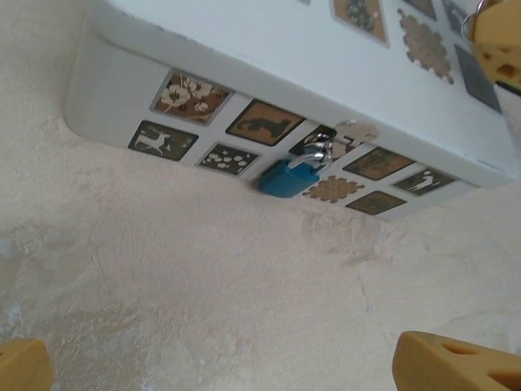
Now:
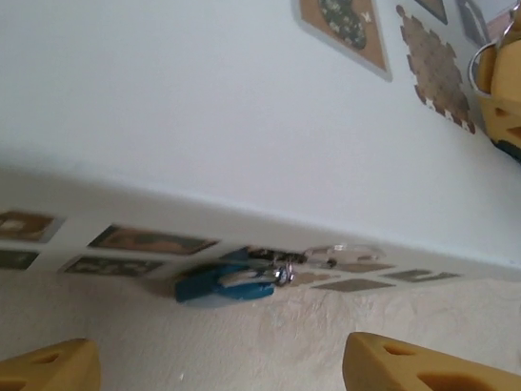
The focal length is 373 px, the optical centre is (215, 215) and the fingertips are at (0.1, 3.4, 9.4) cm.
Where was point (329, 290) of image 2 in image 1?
[355, 211]
